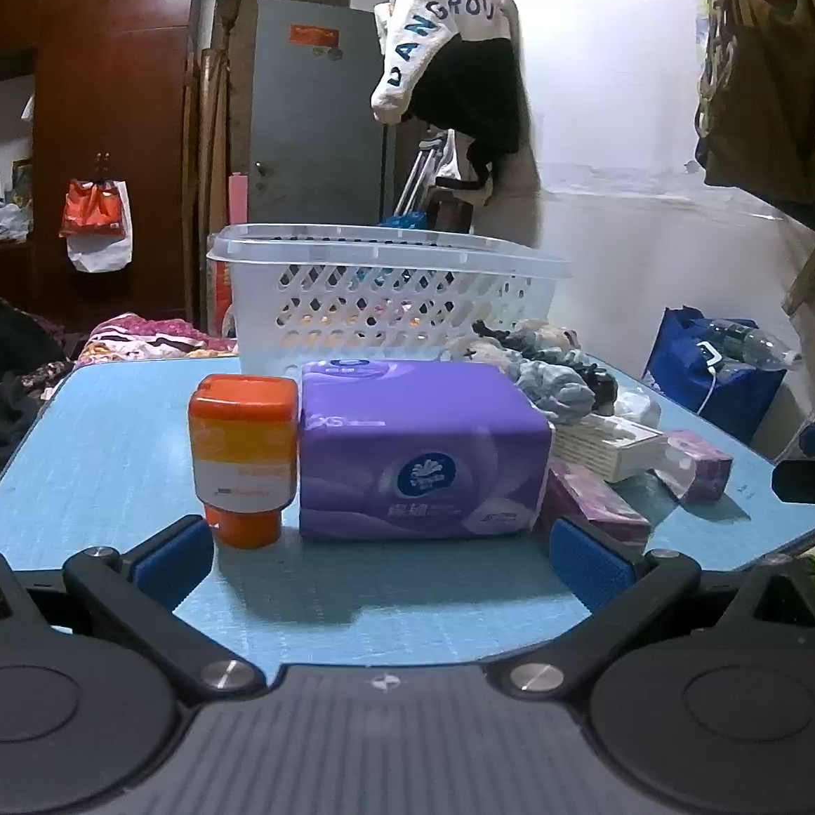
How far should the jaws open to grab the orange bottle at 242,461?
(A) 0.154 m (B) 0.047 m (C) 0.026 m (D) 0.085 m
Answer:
(B)
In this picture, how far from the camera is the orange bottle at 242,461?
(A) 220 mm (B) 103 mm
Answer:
(A)
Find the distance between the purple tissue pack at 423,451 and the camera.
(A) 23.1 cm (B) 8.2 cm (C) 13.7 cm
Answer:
(A)
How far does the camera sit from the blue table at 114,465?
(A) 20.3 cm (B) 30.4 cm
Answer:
(B)
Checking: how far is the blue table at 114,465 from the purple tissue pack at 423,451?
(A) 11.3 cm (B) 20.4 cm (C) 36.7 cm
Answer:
(B)
